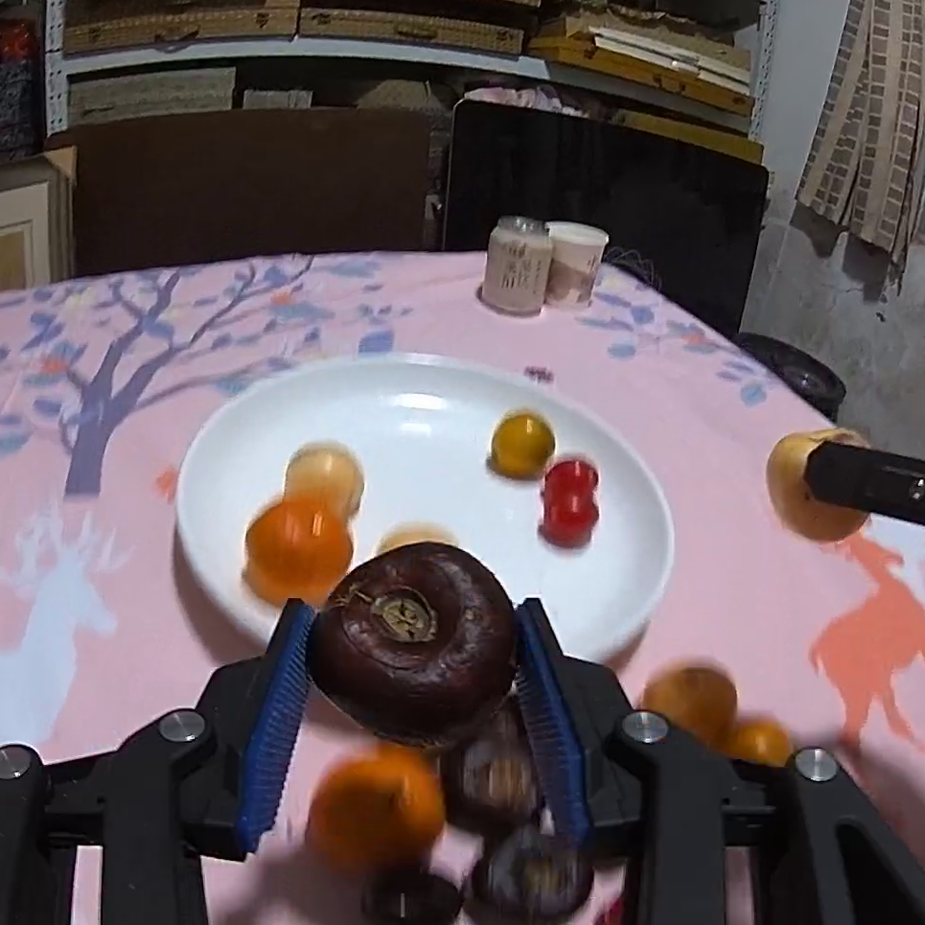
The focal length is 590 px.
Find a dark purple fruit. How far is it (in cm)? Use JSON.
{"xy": [411, 641], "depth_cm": 10.4}
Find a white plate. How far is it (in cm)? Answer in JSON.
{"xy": [417, 416], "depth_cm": 38.9}
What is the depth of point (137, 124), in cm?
104.8
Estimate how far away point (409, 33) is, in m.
1.082
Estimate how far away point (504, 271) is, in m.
0.560
